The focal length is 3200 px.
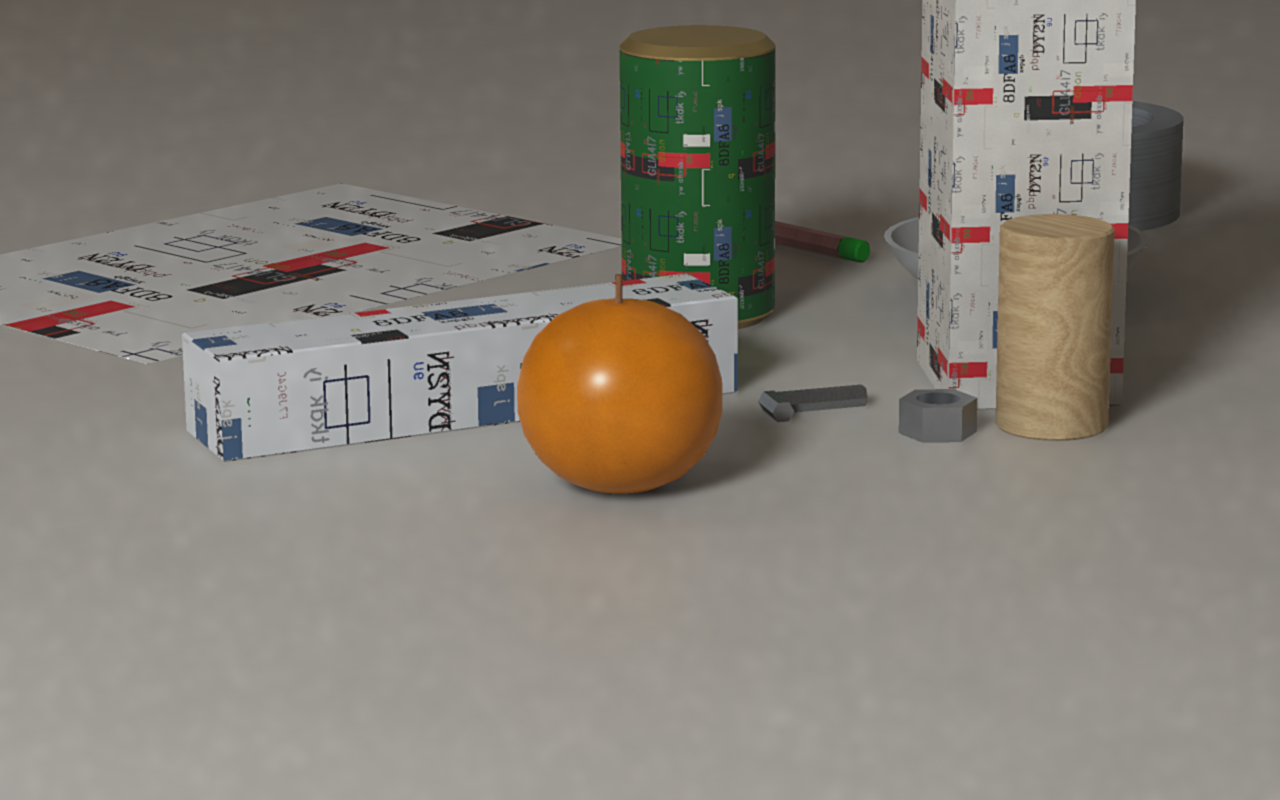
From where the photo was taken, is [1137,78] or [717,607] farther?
[1137,78]

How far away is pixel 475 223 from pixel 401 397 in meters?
0.374

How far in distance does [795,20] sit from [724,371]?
3.117 feet

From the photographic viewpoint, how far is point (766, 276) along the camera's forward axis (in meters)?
1.363

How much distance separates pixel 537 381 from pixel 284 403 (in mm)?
118

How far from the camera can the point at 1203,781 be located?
877 mm

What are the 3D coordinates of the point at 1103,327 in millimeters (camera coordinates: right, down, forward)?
(173, -27, 1191)

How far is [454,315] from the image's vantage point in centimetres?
122.8

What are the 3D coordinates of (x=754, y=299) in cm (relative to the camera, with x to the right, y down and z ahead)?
(4.9, -4.3, 135.9)

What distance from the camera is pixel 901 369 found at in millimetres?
1296

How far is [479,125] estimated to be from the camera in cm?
181.5

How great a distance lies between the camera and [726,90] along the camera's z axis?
1.327m

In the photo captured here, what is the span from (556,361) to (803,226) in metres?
0.463

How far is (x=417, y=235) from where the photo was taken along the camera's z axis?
5.055 ft

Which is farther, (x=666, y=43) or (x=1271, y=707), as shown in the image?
(x=666, y=43)

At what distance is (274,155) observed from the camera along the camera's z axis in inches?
68.32

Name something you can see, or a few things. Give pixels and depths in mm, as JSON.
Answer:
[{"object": "can", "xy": [700, 160], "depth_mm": 1332}, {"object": "cylinder", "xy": [1054, 326], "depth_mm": 1183}]

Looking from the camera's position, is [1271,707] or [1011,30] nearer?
[1271,707]
